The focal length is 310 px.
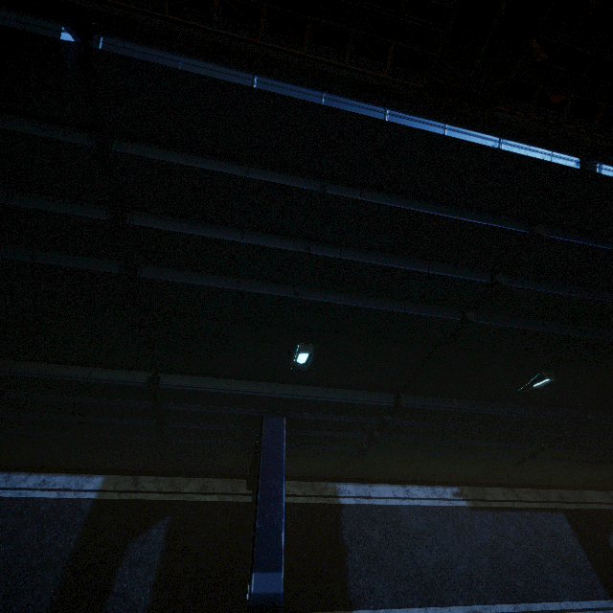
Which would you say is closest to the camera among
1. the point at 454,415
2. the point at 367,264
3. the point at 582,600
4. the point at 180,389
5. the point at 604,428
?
the point at 367,264

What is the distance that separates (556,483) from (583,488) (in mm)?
1716

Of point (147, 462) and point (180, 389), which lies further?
point (147, 462)

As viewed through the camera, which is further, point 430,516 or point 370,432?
point 430,516

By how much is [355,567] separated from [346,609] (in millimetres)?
1073

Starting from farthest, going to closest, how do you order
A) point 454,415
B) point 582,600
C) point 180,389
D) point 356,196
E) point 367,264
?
point 582,600 > point 454,415 > point 180,389 > point 367,264 > point 356,196

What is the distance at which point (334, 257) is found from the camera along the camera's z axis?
4.73 metres

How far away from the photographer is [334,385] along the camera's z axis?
7.54m

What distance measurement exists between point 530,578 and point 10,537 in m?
16.8

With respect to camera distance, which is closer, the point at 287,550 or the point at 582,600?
the point at 287,550

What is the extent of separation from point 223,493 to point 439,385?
27.3 ft

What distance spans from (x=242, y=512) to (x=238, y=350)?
733 cm

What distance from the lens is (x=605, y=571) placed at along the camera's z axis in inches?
454

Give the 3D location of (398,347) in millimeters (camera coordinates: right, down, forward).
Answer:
(1997, 879, 6621)

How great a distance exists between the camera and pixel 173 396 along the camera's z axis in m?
7.20

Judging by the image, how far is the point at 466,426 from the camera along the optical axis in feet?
29.5

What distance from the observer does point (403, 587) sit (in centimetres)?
990

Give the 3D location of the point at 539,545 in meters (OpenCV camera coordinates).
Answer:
(8.90, 9.12, 11.70)

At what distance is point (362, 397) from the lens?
25.6 feet

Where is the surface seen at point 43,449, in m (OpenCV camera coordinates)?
(-7.98, 4.35, 9.30)

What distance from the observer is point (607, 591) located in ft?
36.3

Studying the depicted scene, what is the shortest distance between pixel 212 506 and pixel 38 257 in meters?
9.54

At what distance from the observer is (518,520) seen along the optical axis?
1220 centimetres
